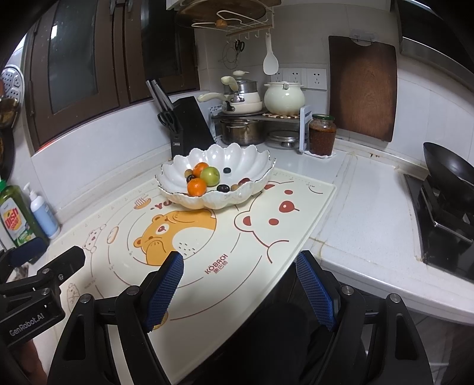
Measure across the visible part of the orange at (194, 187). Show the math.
Real size ≈ 4.5 cm
Edge pixels: (187, 187), (206, 187)
Apparent size = 206 - 187 = 19 px
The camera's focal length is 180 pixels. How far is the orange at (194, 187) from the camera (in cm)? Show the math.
Depth = focal length * real size / apparent size = 180 * 4.5 / 19 = 42.6 cm
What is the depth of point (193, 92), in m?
0.707
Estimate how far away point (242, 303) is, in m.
0.216
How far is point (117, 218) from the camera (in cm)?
39.2
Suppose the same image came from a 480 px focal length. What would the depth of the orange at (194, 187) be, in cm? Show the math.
Depth = focal length * real size / apparent size = 480 * 4.5 / 19 = 113.7 cm
